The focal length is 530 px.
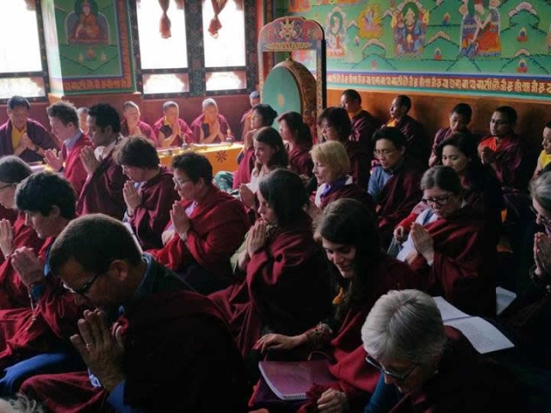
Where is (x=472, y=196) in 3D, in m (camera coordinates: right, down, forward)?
(1.46, -0.07, 3.94)

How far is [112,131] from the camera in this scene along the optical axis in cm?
475

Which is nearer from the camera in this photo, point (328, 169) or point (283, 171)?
point (283, 171)

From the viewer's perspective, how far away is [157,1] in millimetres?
9172

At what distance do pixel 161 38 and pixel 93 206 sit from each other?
567cm

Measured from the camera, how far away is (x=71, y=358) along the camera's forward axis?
252 centimetres

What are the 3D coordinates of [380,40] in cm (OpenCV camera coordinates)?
(158, -250, 796)

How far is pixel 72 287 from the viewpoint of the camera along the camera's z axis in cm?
180

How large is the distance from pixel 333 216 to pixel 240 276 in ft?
3.60

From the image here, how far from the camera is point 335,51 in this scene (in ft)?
29.7

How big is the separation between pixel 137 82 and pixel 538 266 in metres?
8.04

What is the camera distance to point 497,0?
6.07 m

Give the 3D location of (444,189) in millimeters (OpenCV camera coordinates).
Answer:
(945, -94, 2961)

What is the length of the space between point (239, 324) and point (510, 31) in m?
4.96

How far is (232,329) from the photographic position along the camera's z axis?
2994 mm

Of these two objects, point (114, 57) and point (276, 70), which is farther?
point (114, 57)

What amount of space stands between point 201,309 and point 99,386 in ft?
2.18

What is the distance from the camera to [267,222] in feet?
9.63

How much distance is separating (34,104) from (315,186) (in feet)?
18.9

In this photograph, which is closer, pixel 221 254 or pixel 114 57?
pixel 221 254

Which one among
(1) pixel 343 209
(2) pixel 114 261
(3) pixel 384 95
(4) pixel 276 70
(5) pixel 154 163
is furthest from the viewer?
(3) pixel 384 95

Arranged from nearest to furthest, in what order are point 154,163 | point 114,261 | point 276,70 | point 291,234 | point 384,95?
1. point 114,261
2. point 291,234
3. point 154,163
4. point 276,70
5. point 384,95

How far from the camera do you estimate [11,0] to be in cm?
827
